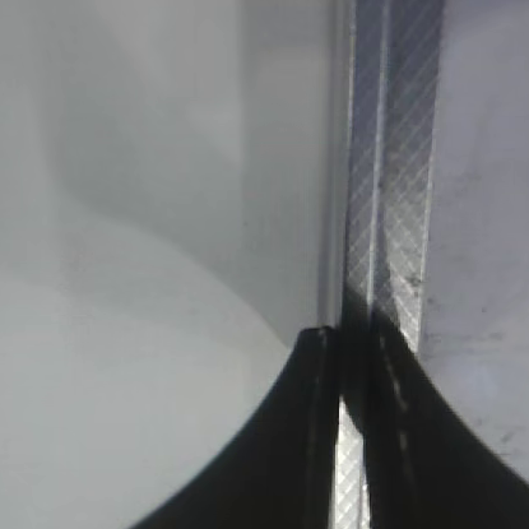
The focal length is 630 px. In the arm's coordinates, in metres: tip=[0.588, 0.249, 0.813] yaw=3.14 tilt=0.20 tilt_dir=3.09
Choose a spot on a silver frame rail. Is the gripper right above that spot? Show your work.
Silver frame rail: at (393, 128)
Where the gripper would land: (342, 362)
Error right in the picture ≈ 0.009 m
Error up in the picture ≈ 0.049 m
Picture right, in the arm's axes = (cos(yaw), sin(yaw)) = (cos(3.14), sin(3.14)) = (-1.000, 0.002)
Picture up, in the arm's axes = (-sin(yaw), cos(yaw)) = (-0.002, -1.000)
Move = error right × picture right + error up × picture up = 0.009 × (-1.000, 0.002) + 0.049 × (-0.002, -1.000) = (-0.009, -0.049) m
New position = tip + move = (0.588, 0.249) + (-0.009, -0.049) = (0.579, 0.200) m
Distance to move = √((-0.009)² + (-0.049)²) = 0.050 m
Lined up (within 0.02 m)? 0.050 ≥ 0.02, so no
